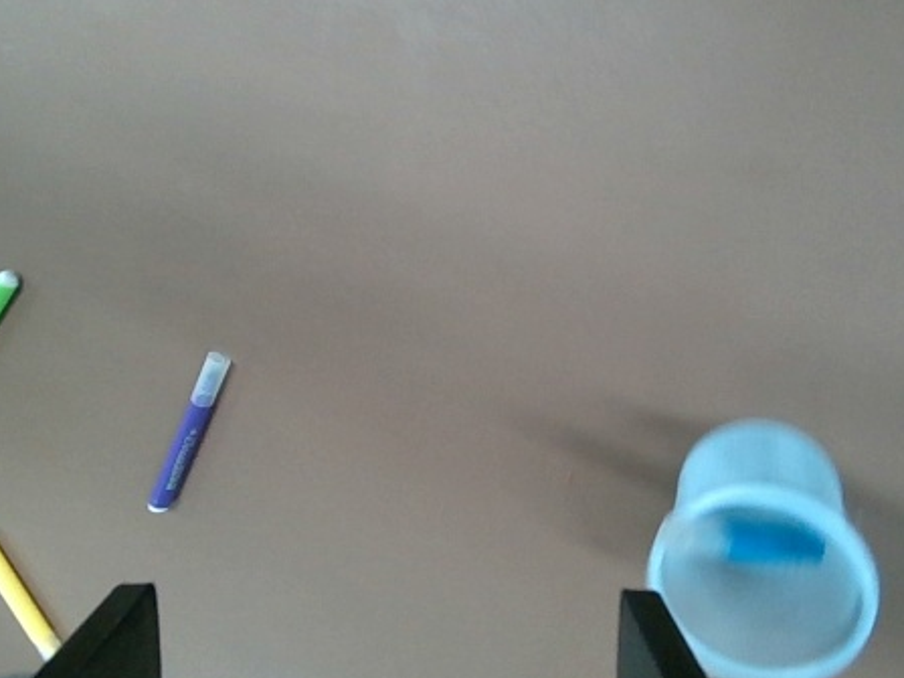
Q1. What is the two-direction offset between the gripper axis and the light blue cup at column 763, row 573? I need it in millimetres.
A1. right: 179, down: 100

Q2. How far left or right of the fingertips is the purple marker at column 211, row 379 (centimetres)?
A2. left: 14.1

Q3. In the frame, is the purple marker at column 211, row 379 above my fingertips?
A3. yes

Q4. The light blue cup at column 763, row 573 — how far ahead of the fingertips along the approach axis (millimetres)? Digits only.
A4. 234

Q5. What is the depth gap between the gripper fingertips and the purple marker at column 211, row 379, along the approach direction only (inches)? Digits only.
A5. 13.9

